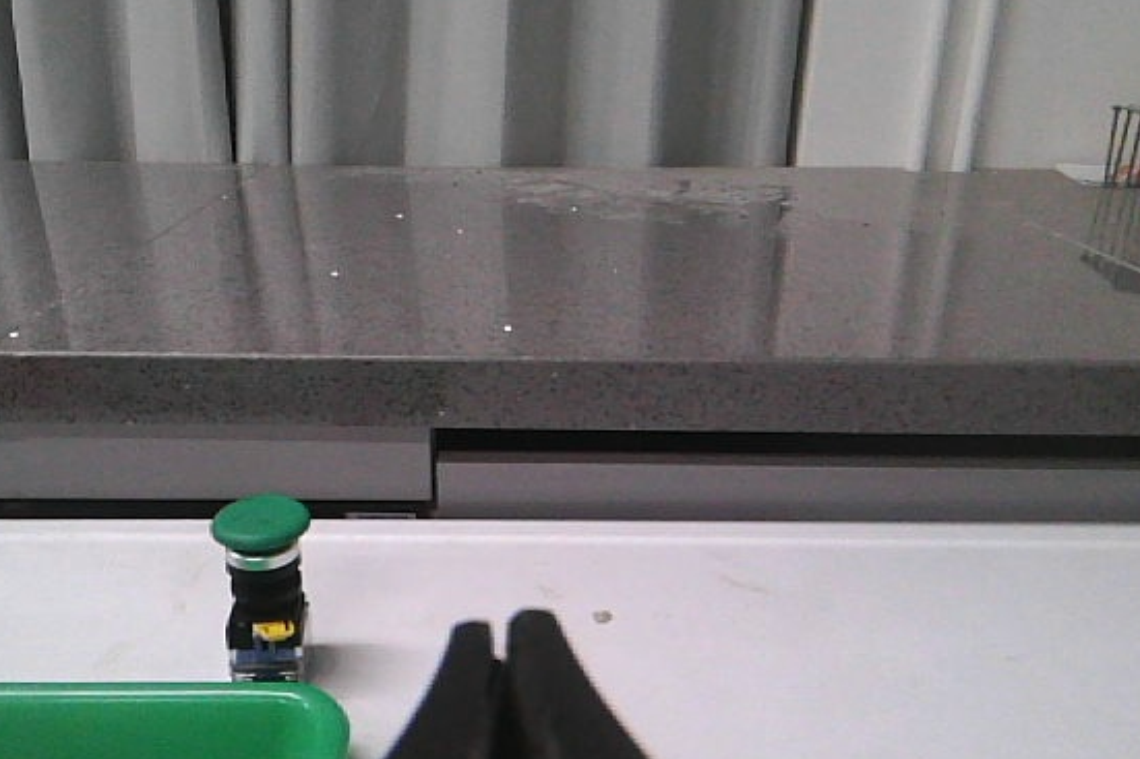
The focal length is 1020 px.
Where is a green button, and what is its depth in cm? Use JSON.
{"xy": [255, 526], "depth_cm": 39.8}
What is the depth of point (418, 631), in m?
0.47
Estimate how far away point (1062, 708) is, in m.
0.42
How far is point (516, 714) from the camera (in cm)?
9.0
